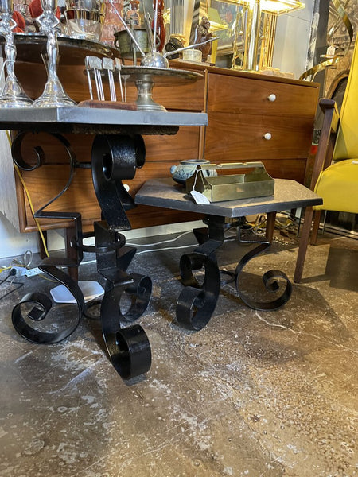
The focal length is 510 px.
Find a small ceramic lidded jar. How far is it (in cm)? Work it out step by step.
Location: (188, 169)
Edges: (171, 173), (209, 163)
Size in the image = sqrt((209 - 171)^2 + (173 - 163)^2) = 39 px
Actual size ≈ 12.4 cm
Distance from the camera = focal length * actual size / size in the image = 510 * 12.4 / 39 = 162.2 cm
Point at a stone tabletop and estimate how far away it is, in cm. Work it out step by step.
Location: (229, 207)
Edges: (135, 198), (321, 201)
Size in the image = sqrt((321 - 135)^2 + (201 - 198)^2) = 186 px
Actual size ≈ 55.1 cm
Distance from the camera = focal length * actual size / size in the image = 510 * 55.1 / 186 = 151.1 cm
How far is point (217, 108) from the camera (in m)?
1.928
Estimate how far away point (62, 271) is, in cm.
145.6
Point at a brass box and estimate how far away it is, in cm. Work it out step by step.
Location: (231, 182)
Edges: (185, 182), (274, 181)
Size in the image = sqrt((274 - 185)^2 + (182 - 181)^2) = 89 px
Actual size ≈ 26.0 cm
Distance from the camera = focal length * actual size / size in the image = 510 * 26.0 / 89 = 149.0 cm
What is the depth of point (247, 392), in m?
1.301
